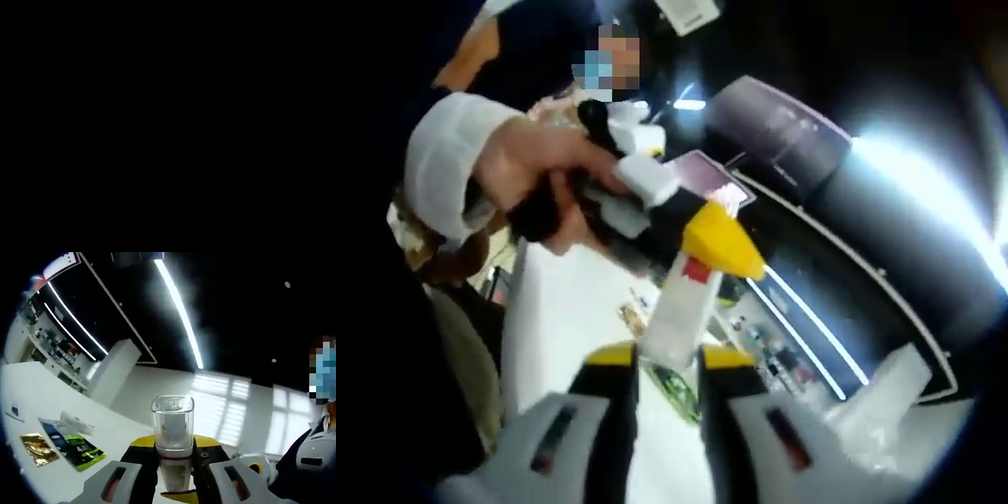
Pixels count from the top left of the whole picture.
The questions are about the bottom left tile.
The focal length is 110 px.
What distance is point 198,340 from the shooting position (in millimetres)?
2415

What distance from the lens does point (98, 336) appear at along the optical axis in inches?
133.03

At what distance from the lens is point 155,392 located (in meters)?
3.244

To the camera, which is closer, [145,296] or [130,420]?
[130,420]

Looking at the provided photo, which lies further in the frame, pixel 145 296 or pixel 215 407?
pixel 215 407

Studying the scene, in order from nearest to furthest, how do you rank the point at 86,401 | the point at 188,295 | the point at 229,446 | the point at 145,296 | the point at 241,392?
1. the point at 86,401
2. the point at 188,295
3. the point at 145,296
4. the point at 229,446
5. the point at 241,392

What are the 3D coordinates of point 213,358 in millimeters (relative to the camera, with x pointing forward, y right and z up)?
(2712, 1061, 688)

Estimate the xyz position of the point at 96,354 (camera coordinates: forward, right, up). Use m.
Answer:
(4.443, -3.883, 1.508)

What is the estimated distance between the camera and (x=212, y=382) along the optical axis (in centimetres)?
284.3

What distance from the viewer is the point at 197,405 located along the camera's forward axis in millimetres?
2672

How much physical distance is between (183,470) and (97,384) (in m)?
2.863

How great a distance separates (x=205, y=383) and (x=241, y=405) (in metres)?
1.126

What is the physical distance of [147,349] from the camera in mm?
3035

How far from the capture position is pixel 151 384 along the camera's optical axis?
3456 mm

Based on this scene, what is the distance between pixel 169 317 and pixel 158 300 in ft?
1.507

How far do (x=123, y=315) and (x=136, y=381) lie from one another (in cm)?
227.6

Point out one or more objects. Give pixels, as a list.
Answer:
- clear square-capped bottle (173, 433)
- white table (31, 409)

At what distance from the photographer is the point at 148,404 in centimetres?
308.0
